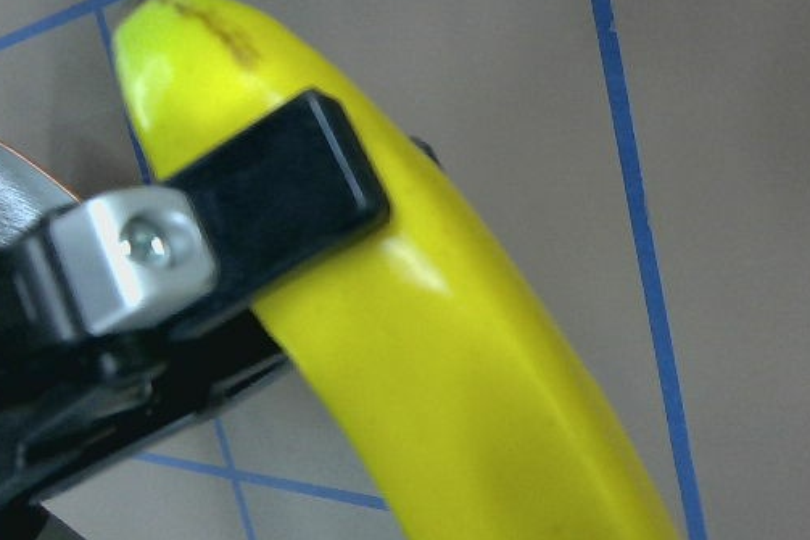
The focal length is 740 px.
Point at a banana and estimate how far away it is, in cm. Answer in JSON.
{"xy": [496, 453], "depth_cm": 10.3}
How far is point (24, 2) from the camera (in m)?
0.62
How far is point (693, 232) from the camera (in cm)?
36.3
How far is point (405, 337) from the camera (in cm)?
10.6
